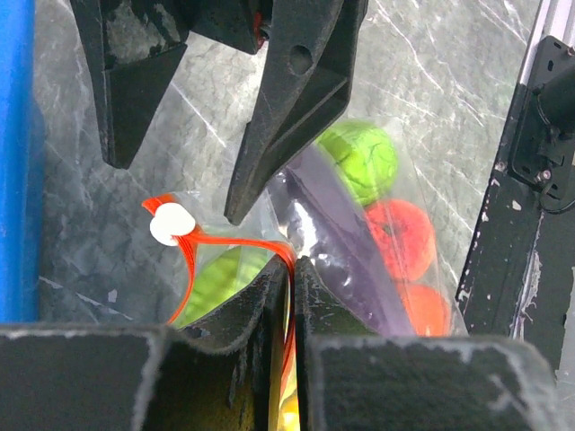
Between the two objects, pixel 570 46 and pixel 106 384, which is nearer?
pixel 106 384

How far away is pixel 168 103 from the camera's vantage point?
32.8cm

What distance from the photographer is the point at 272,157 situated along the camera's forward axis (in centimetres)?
17.1

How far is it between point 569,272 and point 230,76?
0.375 metres

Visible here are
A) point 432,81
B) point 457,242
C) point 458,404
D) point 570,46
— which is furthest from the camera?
point 570,46

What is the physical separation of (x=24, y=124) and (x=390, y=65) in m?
0.324

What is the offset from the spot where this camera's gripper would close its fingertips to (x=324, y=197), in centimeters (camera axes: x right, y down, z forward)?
(2.2, -3.0, 9.7)

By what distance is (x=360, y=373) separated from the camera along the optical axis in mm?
32

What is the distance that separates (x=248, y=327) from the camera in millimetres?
79

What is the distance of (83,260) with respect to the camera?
28.4 cm

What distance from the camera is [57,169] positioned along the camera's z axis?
0.297 meters

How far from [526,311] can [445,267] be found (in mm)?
88

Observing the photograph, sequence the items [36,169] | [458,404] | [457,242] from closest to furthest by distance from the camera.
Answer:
[458,404] < [36,169] < [457,242]

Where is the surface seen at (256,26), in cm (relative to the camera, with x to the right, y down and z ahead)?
(-1.4, -8.4, 17.3)

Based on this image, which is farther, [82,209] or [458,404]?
[82,209]

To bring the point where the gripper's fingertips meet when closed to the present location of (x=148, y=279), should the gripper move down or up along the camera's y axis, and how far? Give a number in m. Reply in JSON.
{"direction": "down", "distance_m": 0.029}

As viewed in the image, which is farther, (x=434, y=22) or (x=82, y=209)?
(x=434, y=22)

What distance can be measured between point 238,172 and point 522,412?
137mm

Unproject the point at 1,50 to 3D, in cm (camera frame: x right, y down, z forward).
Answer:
(-13.1, -7.6, 18.4)

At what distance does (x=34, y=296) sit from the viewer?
0.858 feet

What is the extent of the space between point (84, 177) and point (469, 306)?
337 mm

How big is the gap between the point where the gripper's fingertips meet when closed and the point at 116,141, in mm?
95

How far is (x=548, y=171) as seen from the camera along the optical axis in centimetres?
37.8

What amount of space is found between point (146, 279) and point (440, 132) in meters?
0.302

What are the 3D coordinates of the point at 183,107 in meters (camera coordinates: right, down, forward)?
(-0.087, -0.091, 0.330)

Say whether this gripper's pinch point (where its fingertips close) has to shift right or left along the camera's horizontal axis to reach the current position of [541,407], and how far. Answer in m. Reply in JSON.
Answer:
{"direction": "right", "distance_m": 0.019}

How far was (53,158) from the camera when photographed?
0.298 m
